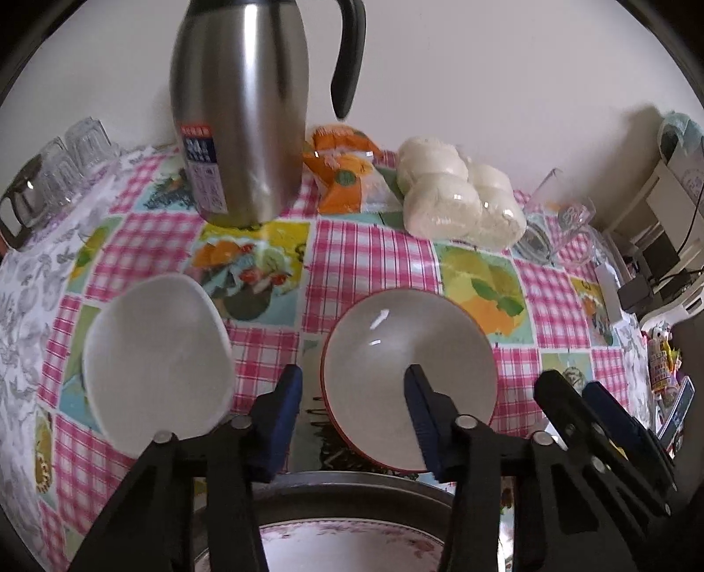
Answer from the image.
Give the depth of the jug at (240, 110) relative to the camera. 15.0cm
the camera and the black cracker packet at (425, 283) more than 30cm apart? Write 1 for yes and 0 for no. not in this picture
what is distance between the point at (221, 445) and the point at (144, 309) 14.2cm
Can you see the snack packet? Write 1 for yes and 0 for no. 1
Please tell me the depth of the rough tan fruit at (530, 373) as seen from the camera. no rough tan fruit visible
